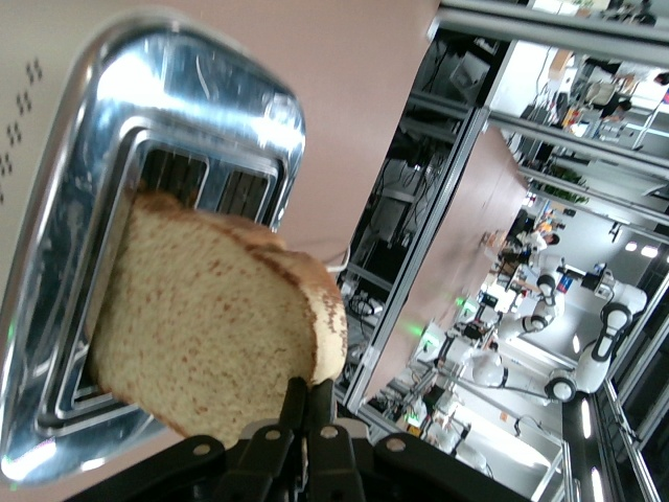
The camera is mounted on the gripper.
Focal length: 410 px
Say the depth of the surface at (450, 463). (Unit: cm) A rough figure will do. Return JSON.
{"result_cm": 10}
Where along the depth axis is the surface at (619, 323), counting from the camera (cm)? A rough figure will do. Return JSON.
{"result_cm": 162}
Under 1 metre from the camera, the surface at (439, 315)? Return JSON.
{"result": false}
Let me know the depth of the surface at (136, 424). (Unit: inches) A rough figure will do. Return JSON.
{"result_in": 10}
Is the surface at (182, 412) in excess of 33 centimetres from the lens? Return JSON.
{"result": false}
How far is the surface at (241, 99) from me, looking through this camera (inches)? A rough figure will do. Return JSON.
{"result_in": 8}
